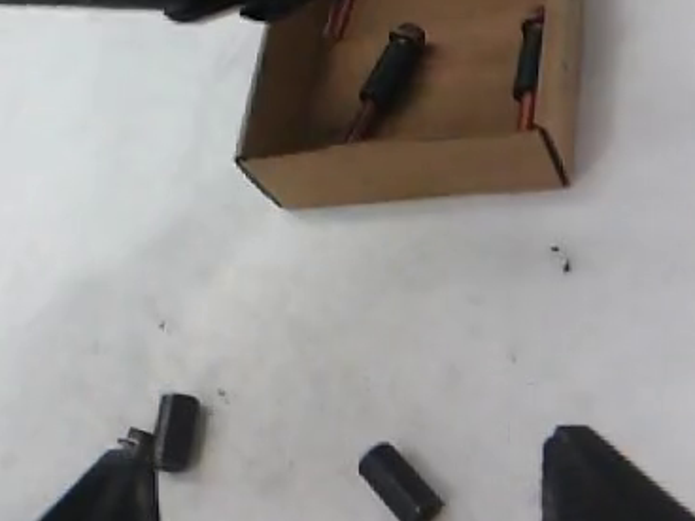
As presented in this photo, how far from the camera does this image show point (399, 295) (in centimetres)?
40.7

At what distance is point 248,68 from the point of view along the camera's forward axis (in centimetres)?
50.0

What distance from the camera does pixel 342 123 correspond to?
45.9 centimetres

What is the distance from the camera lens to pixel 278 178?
0.417m

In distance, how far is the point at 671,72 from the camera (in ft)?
1.297

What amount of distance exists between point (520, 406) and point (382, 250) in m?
0.097

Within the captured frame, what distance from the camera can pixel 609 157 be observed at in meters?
0.392

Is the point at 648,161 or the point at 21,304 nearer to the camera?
the point at 648,161

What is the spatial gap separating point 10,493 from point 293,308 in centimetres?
16.5

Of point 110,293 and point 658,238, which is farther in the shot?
point 110,293

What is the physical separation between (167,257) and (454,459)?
186 millimetres

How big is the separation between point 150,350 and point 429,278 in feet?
0.474

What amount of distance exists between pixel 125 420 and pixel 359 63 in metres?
0.212

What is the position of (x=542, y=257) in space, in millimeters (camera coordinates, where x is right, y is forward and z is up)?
(82, 386, 1)

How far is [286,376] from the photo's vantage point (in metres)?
0.414

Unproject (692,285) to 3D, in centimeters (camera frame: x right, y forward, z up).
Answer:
(13.2, 35.6, -1.0)

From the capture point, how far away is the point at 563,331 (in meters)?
0.370

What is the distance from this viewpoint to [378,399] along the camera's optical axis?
0.392 m

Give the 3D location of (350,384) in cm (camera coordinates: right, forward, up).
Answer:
(0.1, 40.0, -5.3)

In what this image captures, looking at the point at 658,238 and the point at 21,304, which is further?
the point at 21,304

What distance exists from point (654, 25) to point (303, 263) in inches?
7.53
